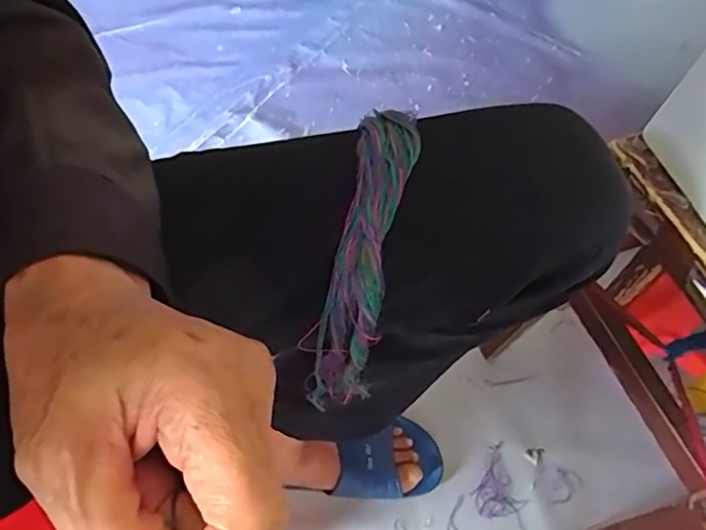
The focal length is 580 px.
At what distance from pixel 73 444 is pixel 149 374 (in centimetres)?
3.0

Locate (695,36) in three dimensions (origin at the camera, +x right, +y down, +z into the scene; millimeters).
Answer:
(688, -458, 1148)

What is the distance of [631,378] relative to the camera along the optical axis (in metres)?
0.533

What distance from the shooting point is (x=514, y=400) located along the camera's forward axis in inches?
31.12

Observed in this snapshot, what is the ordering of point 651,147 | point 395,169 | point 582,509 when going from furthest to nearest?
point 582,509 > point 651,147 > point 395,169

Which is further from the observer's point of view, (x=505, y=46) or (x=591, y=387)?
(x=505, y=46)

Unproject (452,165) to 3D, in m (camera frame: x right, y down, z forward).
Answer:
(0.064, -0.063, 0.366)

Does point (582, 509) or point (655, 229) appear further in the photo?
point (582, 509)

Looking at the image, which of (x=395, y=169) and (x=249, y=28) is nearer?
(x=395, y=169)

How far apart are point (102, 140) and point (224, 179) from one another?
11.0cm

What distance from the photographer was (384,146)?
13.02 inches

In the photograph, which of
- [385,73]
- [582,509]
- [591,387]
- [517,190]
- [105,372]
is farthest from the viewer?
[385,73]

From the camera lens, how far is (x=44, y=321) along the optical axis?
7.70 inches

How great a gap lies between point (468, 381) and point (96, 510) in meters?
0.681

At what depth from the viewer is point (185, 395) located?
166 millimetres

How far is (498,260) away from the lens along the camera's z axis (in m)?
0.361

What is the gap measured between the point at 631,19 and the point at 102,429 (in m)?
1.360

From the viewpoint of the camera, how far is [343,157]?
0.369 metres

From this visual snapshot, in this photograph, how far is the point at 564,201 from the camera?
1.134 feet

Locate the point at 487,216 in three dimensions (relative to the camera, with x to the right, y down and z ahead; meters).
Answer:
(0.085, -0.031, 0.363)

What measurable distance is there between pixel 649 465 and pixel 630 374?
0.286 m

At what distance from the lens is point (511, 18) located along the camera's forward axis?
119.9 centimetres

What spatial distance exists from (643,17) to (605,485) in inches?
39.03
